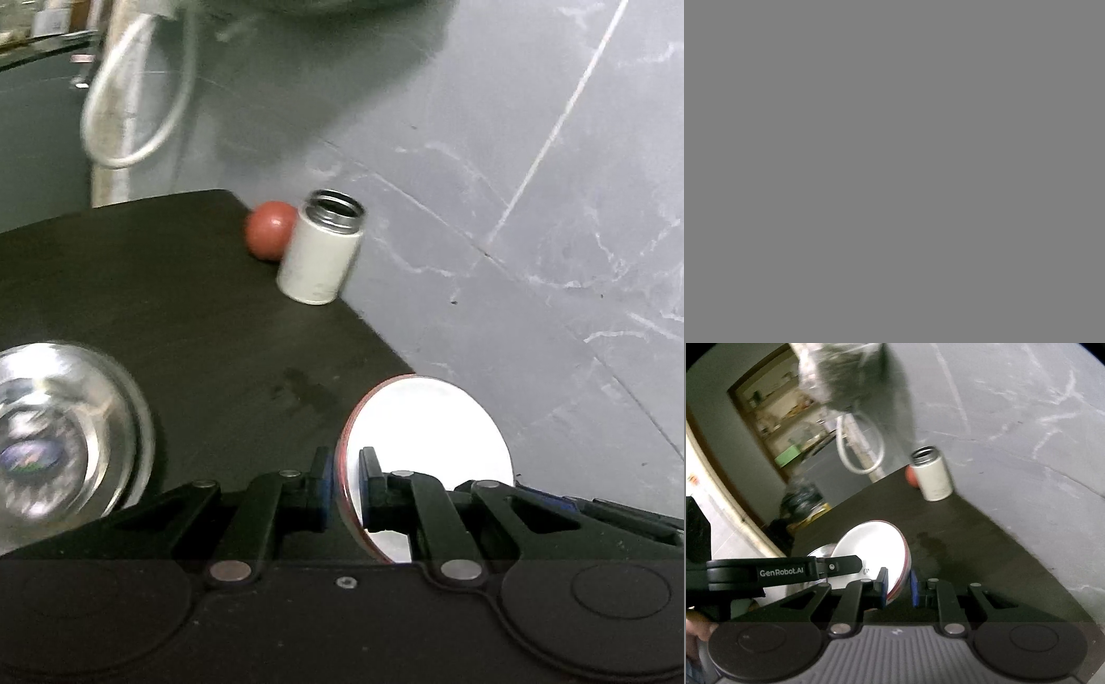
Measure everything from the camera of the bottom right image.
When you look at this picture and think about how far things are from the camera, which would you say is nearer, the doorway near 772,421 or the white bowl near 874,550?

white bowl

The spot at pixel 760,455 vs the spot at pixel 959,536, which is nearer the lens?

spot at pixel 959,536

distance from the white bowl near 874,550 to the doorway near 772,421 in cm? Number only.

213.1

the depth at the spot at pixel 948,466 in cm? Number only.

37.7

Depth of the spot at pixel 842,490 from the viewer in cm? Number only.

122.0

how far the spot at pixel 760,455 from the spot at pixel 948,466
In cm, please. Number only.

201.7

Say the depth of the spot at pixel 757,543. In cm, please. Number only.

83.4

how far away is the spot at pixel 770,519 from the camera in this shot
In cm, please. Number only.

182.5

